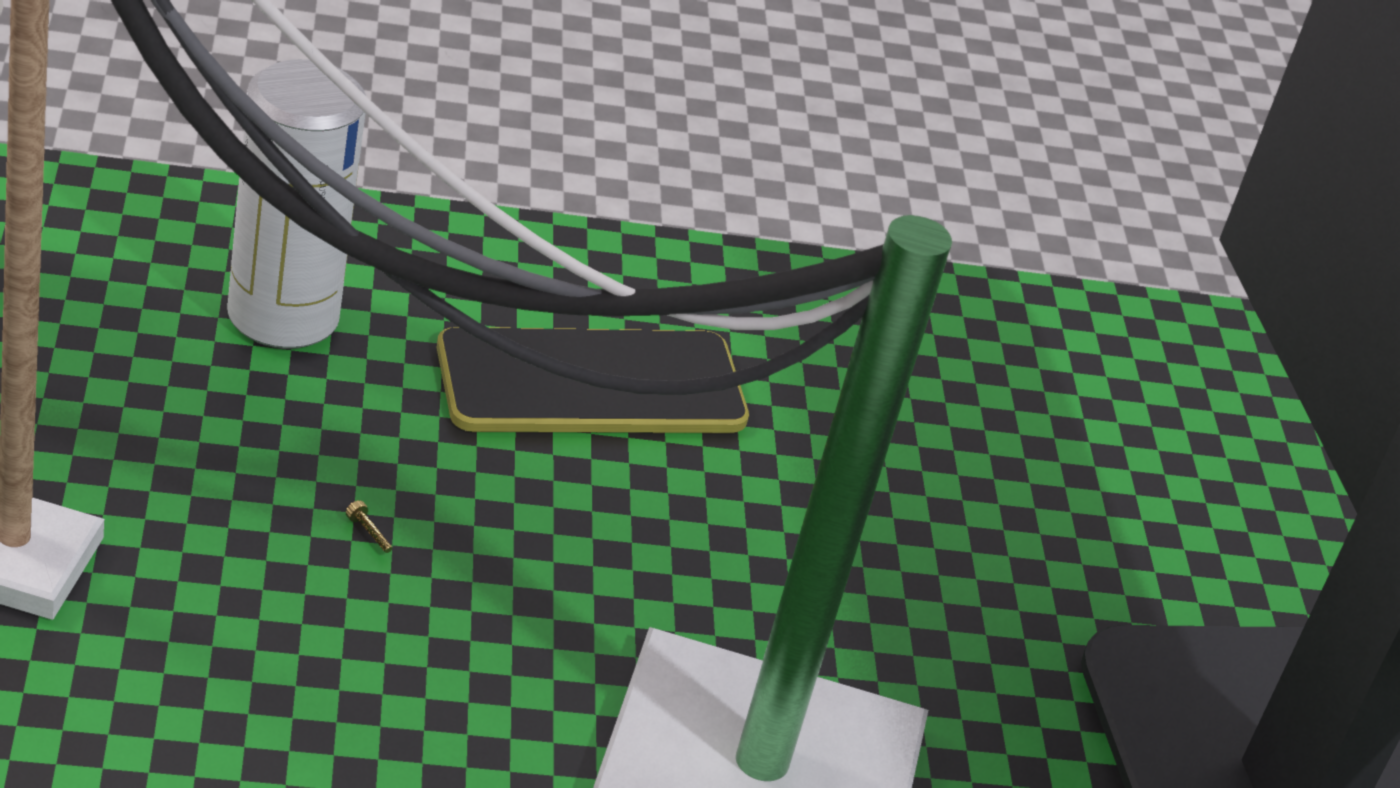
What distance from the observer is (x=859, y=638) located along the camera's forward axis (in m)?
1.172

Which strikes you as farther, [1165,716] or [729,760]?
[1165,716]

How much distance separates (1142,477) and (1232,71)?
6.238ft

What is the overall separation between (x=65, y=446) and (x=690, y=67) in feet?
5.852

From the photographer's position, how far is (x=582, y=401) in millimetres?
1248

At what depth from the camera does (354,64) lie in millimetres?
2776

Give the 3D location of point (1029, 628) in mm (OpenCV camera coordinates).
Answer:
(149, 106, 1198)

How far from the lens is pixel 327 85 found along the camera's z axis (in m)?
1.185

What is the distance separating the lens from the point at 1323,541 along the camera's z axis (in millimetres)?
1284

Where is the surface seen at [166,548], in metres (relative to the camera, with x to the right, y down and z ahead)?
(-0.229, 0.066, 1.135)

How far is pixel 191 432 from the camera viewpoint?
3.915ft

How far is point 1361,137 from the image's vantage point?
43.83 inches

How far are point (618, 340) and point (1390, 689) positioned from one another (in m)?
0.422

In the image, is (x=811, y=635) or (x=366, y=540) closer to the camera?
(x=811, y=635)

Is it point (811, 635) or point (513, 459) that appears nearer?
point (811, 635)

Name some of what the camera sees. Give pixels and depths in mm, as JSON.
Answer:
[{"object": "bolt", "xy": [360, 516], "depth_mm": 1163}, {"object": "phone", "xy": [573, 406], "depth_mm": 1244}]

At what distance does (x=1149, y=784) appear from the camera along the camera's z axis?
1.123 meters

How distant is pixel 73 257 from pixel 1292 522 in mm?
605
